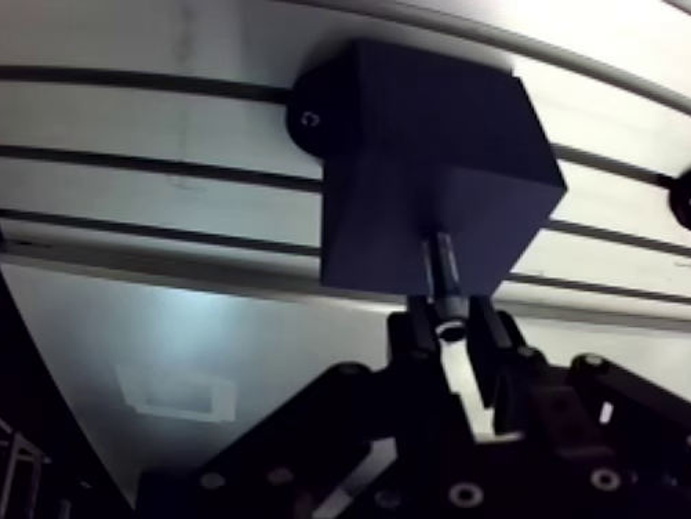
[request] Quick check: how far is pixel [214, 24] from the dark block seen at [421, 137]? Answer in a sentence.
[reply] The direct distance between pixel [214, 24] and the dark block seen at [421, 137] works out to 10.0 cm.
[request] please estimate depth for the dark block seen at [421, 137]
Answer in a sentence.
[reply] The dark block seen at [421, 137] is at a depth of 17.0 cm.
[request] What's the camera depth reading for the slotted counter seen at [117, 193]? Answer in a sentence.
[reply] The photo places the slotted counter seen at [117, 193] at a depth of 26.6 cm.
[request] Which is closer to the camera if you compare pixel [461, 171] and pixel [335, 265]? Answer in a sentence.
[reply] Of pixel [461, 171] and pixel [335, 265], the lower depth value goes to pixel [461, 171].
[request] Measure pixel [442, 264] to the slotted counter seen at [117, 193], straight line. Answer in a sentence.
[reply] Between pixel [442, 264] and the slotted counter seen at [117, 193], the distance is 18.1 cm.
